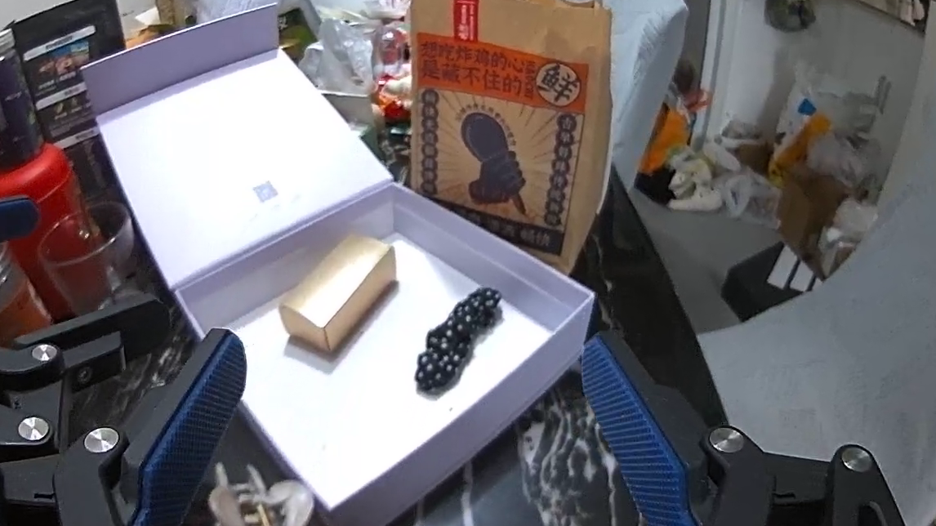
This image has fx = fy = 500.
Sliding the camera sideways to centre the gold box located at <323, 310>, which way should it move, right or left?
left
Splitting the photo down the middle, which half would be safe to throw away if the part of the white cloth located at <649, 12> is needed, left or right?
left
